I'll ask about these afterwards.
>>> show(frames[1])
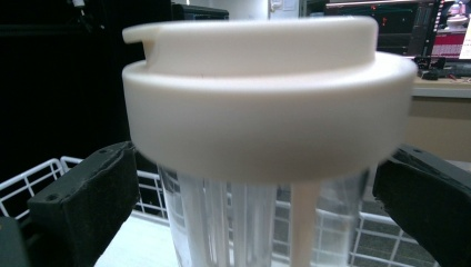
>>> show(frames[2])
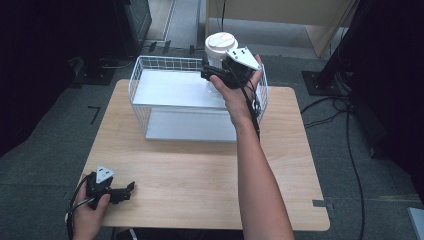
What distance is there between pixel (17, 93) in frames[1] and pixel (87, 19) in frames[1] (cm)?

Approximately 45 cm.

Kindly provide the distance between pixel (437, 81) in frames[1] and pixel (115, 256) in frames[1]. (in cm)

Around 160 cm.

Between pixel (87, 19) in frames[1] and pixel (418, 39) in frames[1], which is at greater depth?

Pixel (418, 39) in frames[1] is further.

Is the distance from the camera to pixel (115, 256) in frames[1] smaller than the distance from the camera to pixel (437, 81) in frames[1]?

Yes

